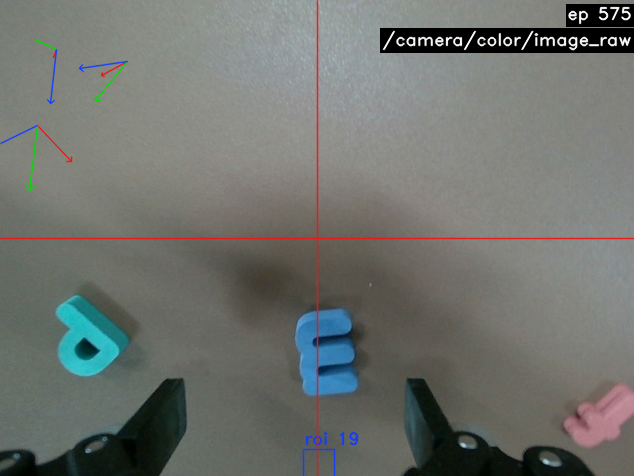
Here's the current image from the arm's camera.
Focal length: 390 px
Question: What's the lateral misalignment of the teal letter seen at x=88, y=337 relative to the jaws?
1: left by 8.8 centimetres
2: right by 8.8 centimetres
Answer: 1

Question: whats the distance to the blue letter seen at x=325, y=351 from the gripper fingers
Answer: 2.0 centimetres

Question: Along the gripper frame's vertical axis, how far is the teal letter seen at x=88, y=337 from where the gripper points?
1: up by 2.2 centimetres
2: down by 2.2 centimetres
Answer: 1

